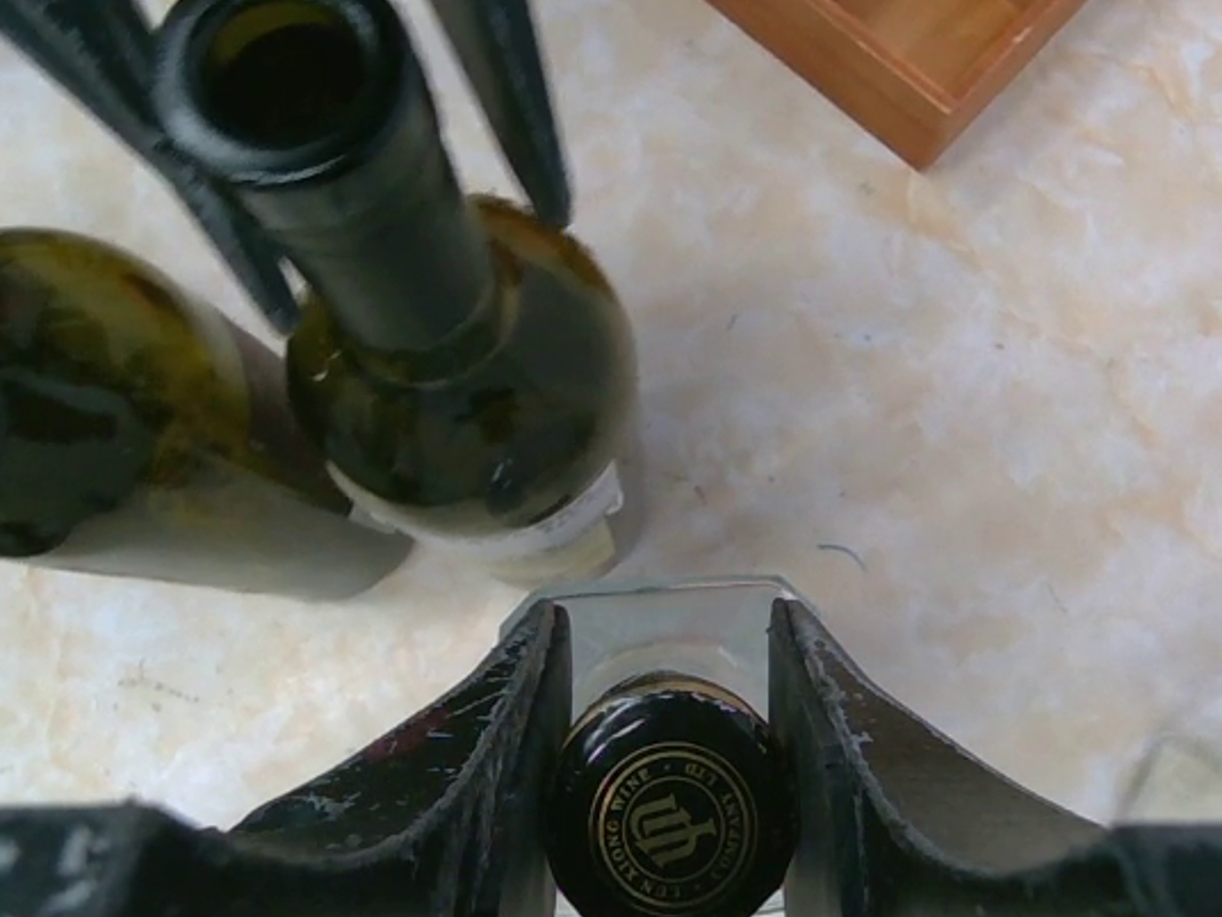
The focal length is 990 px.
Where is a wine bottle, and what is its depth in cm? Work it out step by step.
Location: (69, 432)
Edge pixels: (29, 560), (95, 243)
Size in pixels = √((95 − 29)² + (560 − 243)²) = 324 px
True size ≈ 6.8 cm
Depth = focal length × true size ÷ size in pixels = 990 × 6.8 ÷ 324 = 20.8 cm
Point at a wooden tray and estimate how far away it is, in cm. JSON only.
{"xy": [908, 17], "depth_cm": 42.9}
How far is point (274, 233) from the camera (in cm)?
11.7
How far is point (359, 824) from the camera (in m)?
0.07
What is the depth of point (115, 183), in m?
0.42
